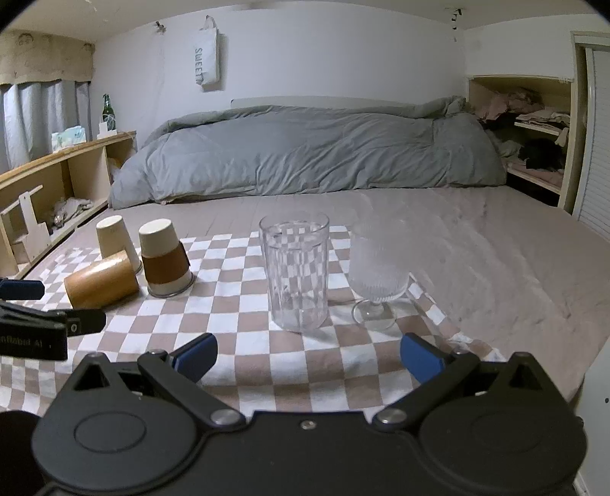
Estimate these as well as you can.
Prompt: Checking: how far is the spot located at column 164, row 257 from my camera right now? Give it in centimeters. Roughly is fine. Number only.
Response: 38

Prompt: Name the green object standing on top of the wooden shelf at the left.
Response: A bottle

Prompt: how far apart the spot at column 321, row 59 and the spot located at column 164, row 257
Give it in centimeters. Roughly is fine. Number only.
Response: 134

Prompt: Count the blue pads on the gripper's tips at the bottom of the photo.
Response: Two

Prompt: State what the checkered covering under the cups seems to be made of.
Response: It seems to be made of fabric.

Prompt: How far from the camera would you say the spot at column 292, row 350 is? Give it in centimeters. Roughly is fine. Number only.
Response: 31

